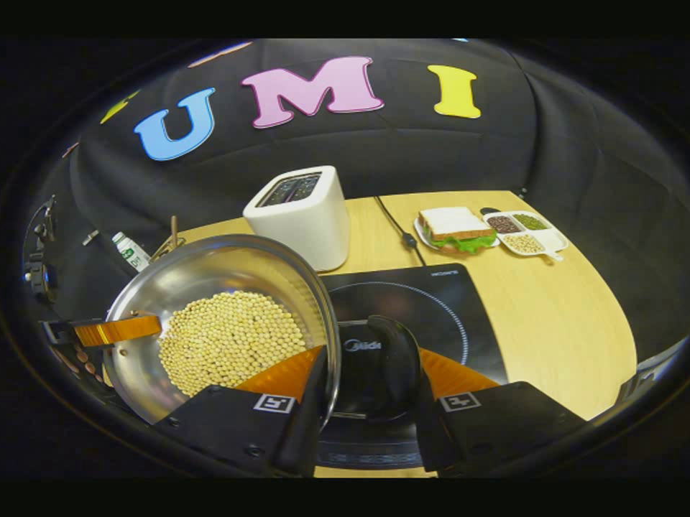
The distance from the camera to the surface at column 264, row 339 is 17.9cm.
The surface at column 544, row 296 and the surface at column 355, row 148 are 64.6cm apart.
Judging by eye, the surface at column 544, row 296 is 22.2cm from the camera.
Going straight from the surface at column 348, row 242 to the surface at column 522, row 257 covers 33.1cm.
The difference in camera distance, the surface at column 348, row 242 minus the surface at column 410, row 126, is -12.4cm.
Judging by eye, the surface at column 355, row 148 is 58.6cm from the camera.
